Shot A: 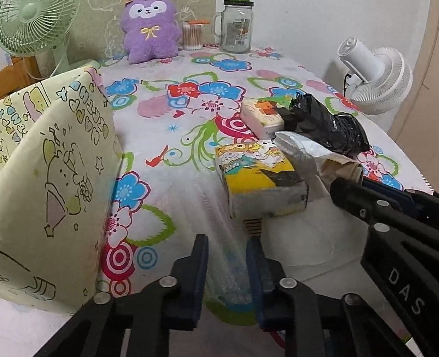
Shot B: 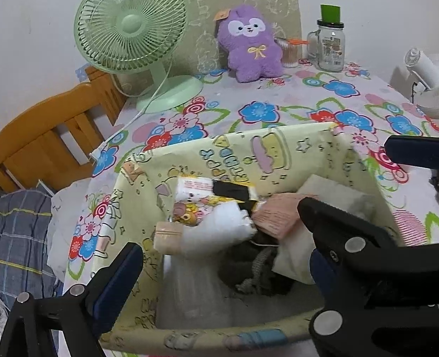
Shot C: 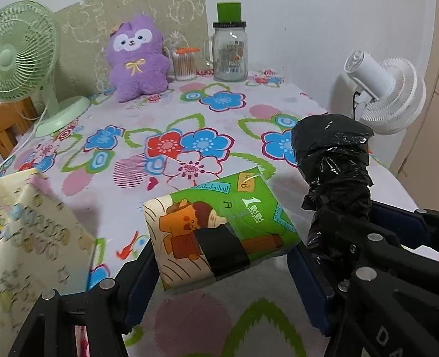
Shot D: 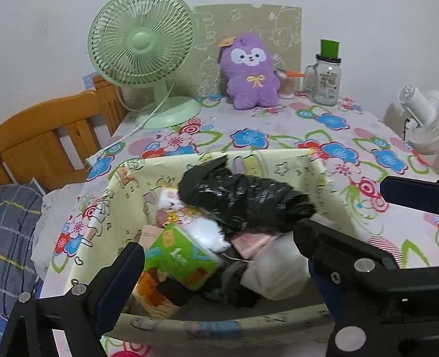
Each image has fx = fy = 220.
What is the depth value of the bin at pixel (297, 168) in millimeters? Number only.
204
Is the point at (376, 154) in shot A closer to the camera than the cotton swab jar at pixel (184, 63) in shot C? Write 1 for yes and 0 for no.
1
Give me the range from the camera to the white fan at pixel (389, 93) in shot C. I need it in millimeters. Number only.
474
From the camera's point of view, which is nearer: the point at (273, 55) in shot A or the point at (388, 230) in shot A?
point at (388, 230) in shot A
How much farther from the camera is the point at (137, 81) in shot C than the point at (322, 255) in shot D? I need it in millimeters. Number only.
331
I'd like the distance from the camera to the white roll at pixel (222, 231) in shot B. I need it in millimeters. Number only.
171
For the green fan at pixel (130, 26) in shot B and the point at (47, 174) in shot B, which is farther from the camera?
point at (47, 174) in shot B
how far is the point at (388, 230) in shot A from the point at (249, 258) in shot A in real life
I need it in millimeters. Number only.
67
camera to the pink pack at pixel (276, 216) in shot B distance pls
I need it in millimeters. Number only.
156
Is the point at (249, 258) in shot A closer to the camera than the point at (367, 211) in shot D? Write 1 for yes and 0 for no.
1
